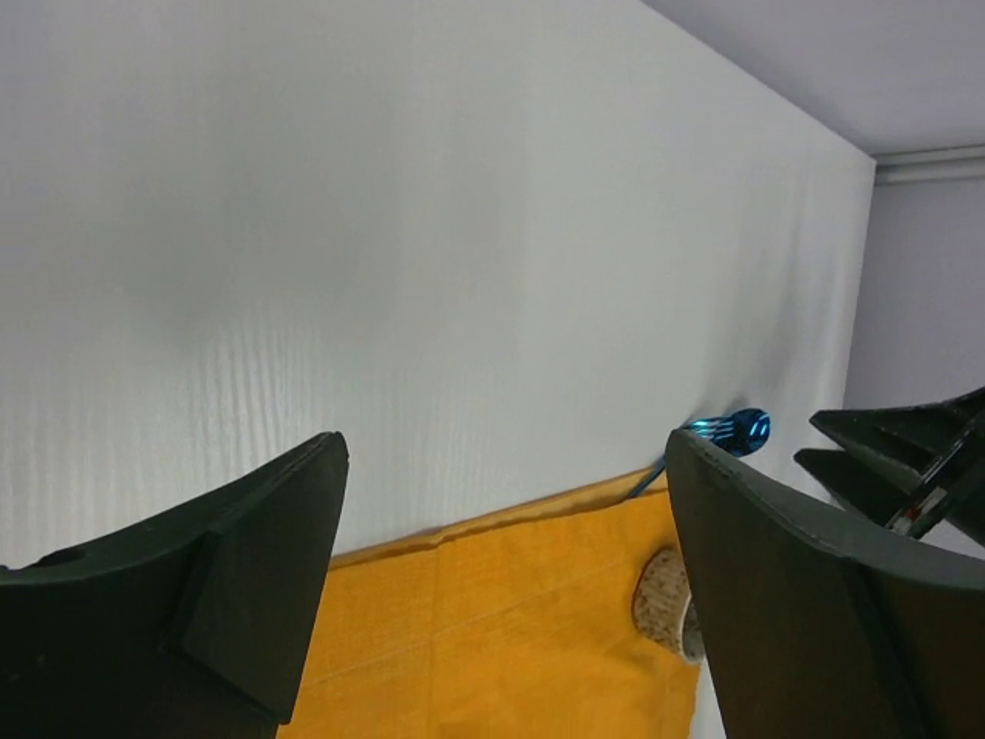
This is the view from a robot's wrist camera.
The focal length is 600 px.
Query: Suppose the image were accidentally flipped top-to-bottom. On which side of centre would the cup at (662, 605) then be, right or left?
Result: right
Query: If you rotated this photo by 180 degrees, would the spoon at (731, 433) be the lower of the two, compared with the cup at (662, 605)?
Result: yes
